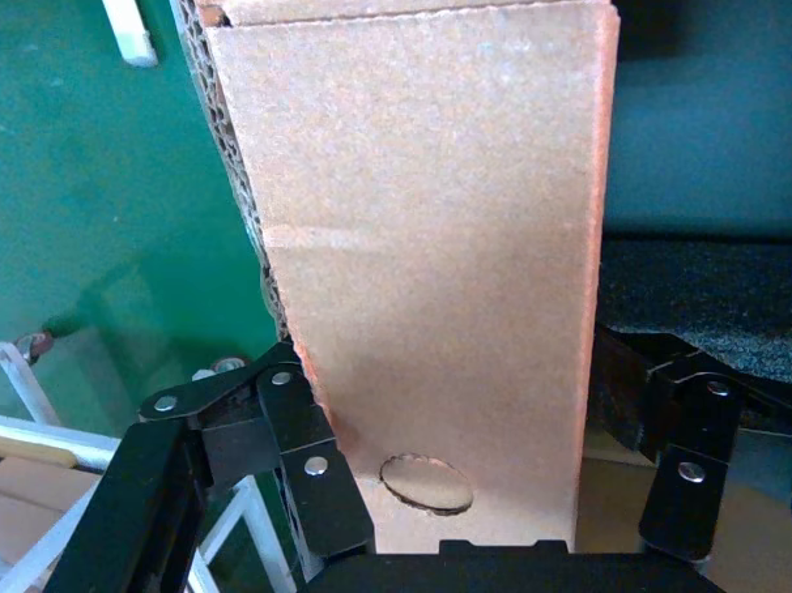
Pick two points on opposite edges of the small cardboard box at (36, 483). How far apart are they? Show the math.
Actual span ≈ 7.4 cm
Endpoints: (32, 503), (41, 462)
Apparent span = √((41 − 32)² + (503 − 462)²) = 42 px
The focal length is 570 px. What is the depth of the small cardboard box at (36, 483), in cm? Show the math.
Depth = focal length × actual span / apparent span = 570 × 7.4 / 42 = 100.4 cm
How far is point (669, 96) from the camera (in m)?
0.331
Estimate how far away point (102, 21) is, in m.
0.775
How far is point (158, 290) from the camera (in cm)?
111.5
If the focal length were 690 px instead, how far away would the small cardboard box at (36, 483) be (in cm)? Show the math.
Depth = focal length × actual span / apparent span = 690 × 7.4 / 42 = 121.6 cm
